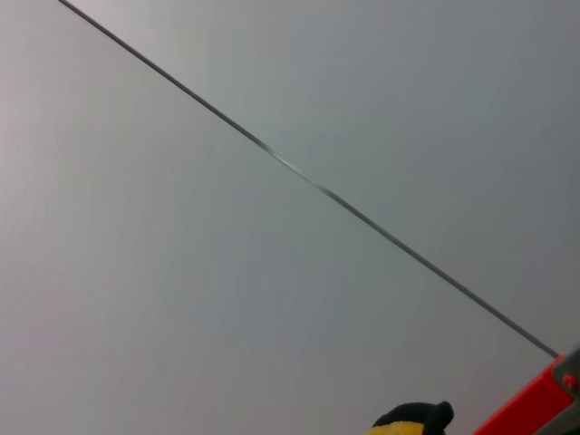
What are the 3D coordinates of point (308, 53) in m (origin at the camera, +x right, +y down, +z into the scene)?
(0.024, -0.164, 0.545)

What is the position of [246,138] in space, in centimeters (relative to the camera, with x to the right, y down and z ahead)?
(-3.6, -8.1, 54.1)

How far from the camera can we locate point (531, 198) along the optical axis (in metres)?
0.460

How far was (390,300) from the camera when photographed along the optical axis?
0.476 m

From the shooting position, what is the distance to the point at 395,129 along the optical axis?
0.506 meters

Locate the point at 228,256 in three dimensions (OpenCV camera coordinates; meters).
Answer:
(-0.052, 0.034, 0.518)

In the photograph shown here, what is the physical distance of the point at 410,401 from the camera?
45.8 centimetres

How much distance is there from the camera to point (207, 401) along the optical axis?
1.617 ft

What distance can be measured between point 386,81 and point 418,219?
13.6 cm

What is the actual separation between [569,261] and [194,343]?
12.83 inches

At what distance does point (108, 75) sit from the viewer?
591 millimetres

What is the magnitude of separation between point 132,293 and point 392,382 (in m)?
0.254

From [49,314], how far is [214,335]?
0.565 ft

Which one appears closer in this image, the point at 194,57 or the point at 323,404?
the point at 323,404

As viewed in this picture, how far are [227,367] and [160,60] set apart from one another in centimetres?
32.2

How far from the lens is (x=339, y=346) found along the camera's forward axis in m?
0.478

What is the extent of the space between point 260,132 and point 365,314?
200 mm

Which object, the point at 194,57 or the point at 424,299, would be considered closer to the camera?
the point at 424,299

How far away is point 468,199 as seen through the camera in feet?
1.563

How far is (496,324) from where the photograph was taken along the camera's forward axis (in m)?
0.453
